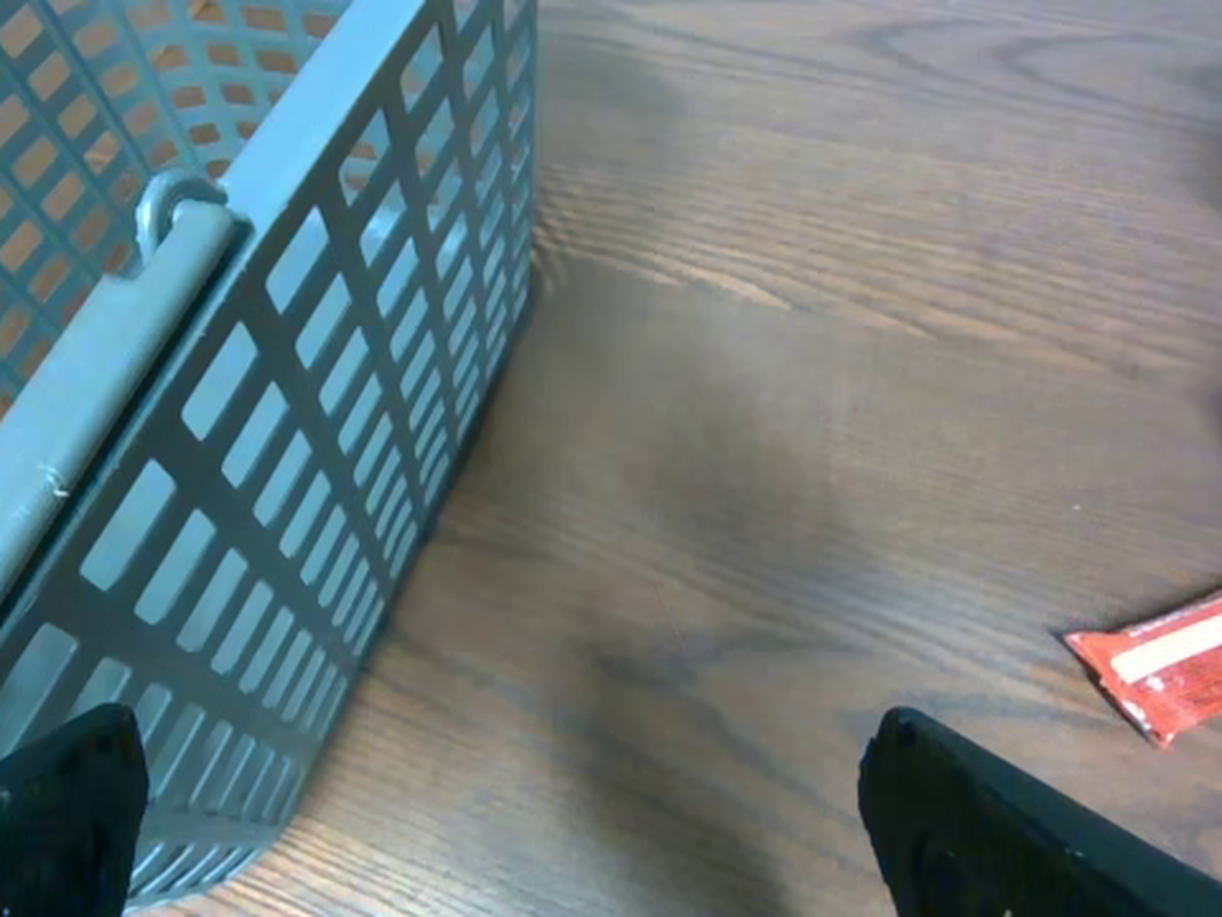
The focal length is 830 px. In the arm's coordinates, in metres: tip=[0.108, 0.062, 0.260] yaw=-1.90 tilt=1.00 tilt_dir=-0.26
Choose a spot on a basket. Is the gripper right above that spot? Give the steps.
Basket: pixel (166, 434)
Spot straight below the gripper: (563, 893)
Gap right in the picture ≈ -0.058 m
Gap up in the picture ≈ 0.055 m
Picture right, in the arm's axes = (cos(yaw), sin(yaw)) = (cos(-1.90), sin(-1.90)) = (-0.323, -0.946)
Picture up, in the arm's axes = (-sin(yaw), cos(yaw)) = (0.946, -0.323)
Move = gap right × picture right + gap up × picture up = -0.058 × (-0.323, -0.946) + 0.055 × (0.946, -0.323) = (0.071, 0.037) m
Target = tip + move = (0.108, 0.062) + (0.071, 0.037) = (0.179, 0.099) m
Length of the move = √(0.071² + 0.037²) = 0.080 m
Lined up (within 0.02 m)? 0.080 ≥ 0.02, so no
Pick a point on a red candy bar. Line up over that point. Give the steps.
Red candy bar: pixel (1213, 658)
Spot straight below the gripper: (563, 893)
Gap right in the picture ≈ 0.275 m
Gap up in the picture ≈ 0.086 m
Picture right, in the arm's axes = (cos(yaw), sin(yaw)) = (cos(-1.90), sin(-1.90)) = (-0.323, -0.946)
Picture up, in the arm's axes = (-sin(yaw), cos(yaw)) = (0.946, -0.323)
Move = gap right × picture right + gap up × picture up = 0.275 × (-0.323, -0.946) + 0.086 × (0.946, -0.323) = (-0.007, -0.288) m
Target = tip + move = (0.108, 0.062) + (-0.007, -0.288) = (0.101, -0.226) m
Length of the move = √((-0.007)² + (-0.288)²) = 0.288 m
Lined up to begin with (within 0.02 m)? 0.288 ≥ 0.02, so no
